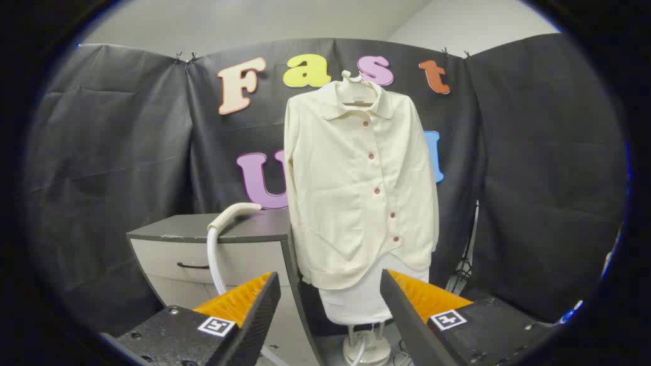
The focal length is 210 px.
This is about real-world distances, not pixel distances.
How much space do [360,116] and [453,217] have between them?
0.869m

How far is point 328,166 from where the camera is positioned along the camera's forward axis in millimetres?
526

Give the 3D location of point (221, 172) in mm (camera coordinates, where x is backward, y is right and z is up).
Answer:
(-939, -520, 65)

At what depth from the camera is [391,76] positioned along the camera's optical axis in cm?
92.0

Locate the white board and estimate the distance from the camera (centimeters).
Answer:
(364, 301), 47.6 centimeters

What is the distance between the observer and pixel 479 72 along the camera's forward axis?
0.819 meters

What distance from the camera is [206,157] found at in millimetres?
904

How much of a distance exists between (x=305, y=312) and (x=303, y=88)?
1.053 meters

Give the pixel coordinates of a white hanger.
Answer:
[355,81]

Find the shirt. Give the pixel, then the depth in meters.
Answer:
[361, 181], 0.532 meters

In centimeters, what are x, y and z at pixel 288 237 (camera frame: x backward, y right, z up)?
(-47.0, -8.8, -14.7)

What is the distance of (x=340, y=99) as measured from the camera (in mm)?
548

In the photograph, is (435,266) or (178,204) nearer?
(178,204)

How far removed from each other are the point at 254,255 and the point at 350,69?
103.0 centimetres

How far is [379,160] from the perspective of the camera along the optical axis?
535mm

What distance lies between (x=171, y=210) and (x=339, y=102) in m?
0.844

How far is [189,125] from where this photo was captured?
825 millimetres

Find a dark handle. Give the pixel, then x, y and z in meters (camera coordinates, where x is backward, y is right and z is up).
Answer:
[193,265], at (-0.435, -0.362, -0.252)

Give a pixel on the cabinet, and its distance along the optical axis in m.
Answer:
(226,250), 0.439 m

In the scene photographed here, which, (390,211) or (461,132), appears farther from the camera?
(461,132)

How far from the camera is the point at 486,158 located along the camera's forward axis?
93.0 centimetres

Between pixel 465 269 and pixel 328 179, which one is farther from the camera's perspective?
pixel 465 269
